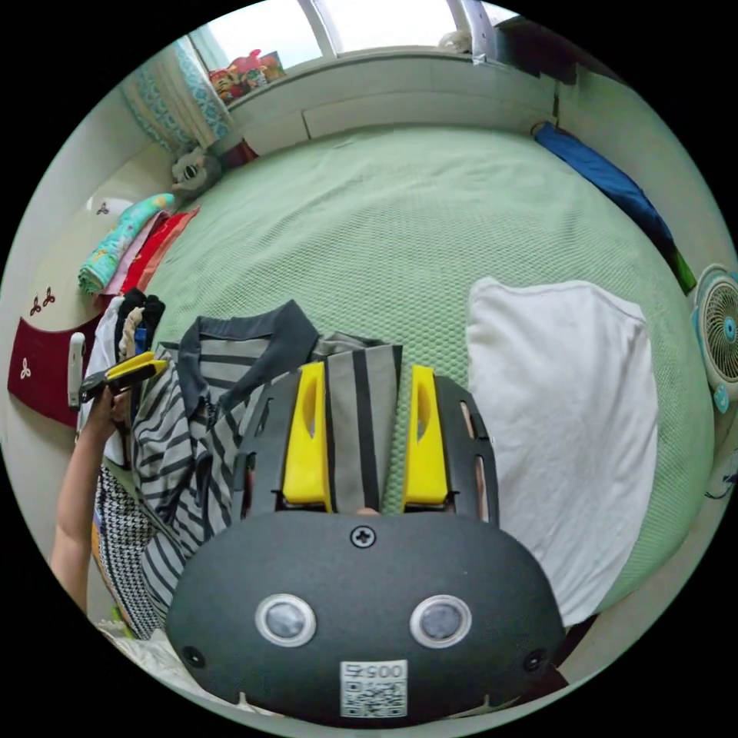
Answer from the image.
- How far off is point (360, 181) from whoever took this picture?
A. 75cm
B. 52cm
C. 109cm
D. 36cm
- D
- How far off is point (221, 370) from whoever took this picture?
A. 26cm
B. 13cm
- A
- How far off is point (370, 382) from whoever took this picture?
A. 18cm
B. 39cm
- A
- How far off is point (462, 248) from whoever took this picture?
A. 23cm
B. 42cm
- A
